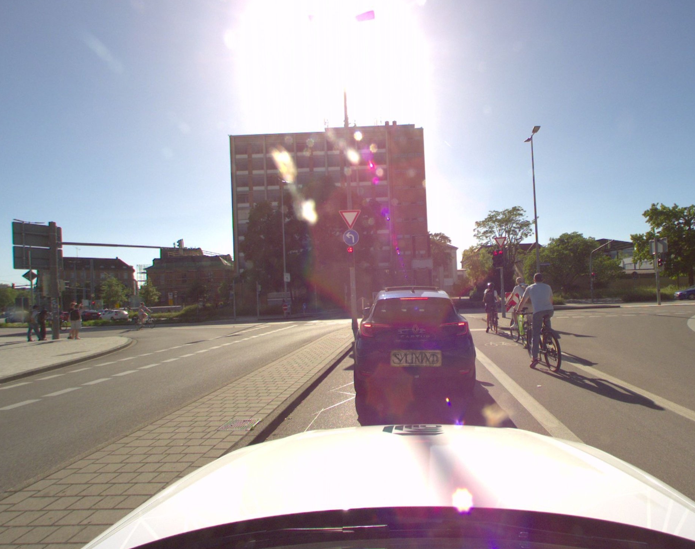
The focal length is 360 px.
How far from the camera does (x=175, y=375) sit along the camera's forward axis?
25.7ft

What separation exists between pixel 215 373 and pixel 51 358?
782 cm

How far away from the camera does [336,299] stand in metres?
58.2

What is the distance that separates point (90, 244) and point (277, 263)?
2892 cm

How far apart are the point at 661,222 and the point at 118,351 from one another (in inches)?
2199

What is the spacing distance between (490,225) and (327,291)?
36685 millimetres

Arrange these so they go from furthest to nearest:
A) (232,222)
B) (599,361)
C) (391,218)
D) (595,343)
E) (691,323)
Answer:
1. (232,222)
2. (391,218)
3. (691,323)
4. (595,343)
5. (599,361)

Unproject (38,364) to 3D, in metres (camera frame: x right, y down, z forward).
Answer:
(-8.13, 2.41, 11.17)

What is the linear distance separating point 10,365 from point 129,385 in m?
6.46

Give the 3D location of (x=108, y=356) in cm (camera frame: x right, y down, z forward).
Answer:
(-727, 256, 1258)

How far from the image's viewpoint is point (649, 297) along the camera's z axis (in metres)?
31.7

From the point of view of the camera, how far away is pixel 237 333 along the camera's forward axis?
17060 millimetres

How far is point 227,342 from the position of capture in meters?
13.6

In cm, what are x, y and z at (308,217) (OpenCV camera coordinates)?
(-488, -774, 5218)

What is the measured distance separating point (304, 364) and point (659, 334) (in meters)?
10.4

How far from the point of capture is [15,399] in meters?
7.10

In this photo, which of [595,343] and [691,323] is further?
[691,323]

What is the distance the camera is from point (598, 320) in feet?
44.2

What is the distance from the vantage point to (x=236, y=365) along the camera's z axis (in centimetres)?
835

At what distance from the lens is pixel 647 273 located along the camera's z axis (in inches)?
1905

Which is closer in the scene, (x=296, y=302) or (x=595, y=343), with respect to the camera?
(x=595, y=343)

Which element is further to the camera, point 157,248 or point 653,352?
point 157,248

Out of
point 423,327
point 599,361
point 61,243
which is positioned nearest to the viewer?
point 423,327
